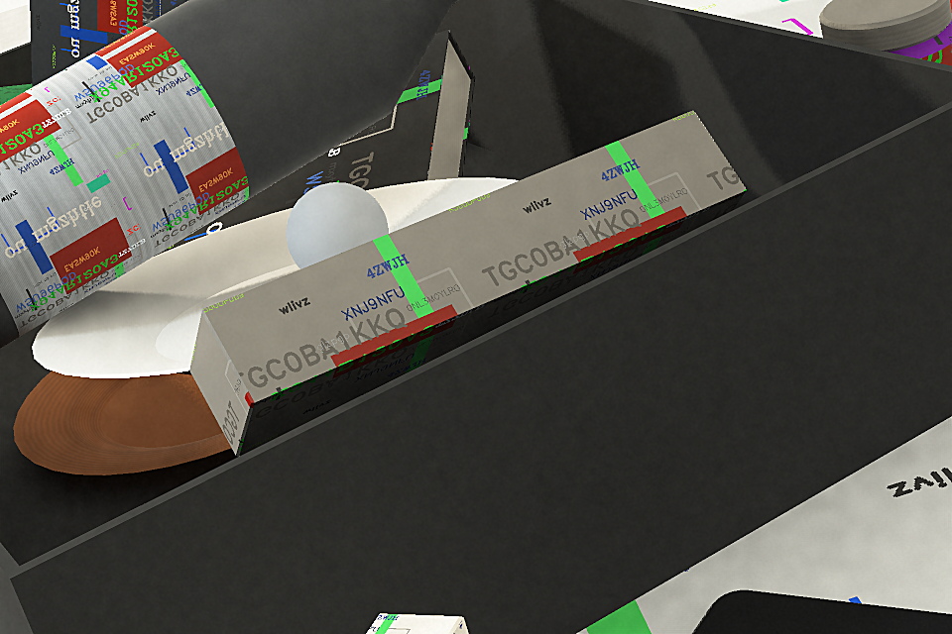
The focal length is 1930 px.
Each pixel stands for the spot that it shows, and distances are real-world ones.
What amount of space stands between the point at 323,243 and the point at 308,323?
0.499ft

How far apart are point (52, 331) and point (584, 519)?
0.264 m

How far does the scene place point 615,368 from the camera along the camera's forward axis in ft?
2.155

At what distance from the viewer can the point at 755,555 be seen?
694 mm

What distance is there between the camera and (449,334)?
66.7 centimetres

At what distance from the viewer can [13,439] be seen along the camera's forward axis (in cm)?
93.3

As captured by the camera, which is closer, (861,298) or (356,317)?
(356,317)

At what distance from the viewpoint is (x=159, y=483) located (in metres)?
0.853

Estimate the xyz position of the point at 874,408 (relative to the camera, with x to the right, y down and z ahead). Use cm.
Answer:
(14.9, 3.4, 72.2)

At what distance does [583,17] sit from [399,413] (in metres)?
0.393

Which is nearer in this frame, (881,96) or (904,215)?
(904,215)

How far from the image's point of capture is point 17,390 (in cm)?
98.4

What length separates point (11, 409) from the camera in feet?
3.166

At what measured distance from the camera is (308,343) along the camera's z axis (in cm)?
63.6

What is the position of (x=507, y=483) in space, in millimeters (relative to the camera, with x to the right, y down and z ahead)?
(10, 56, 647)

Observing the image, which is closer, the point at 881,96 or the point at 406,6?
the point at 881,96

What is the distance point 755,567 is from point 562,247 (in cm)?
13.4

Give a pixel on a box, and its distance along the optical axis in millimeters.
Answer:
(450, 278), 659 millimeters
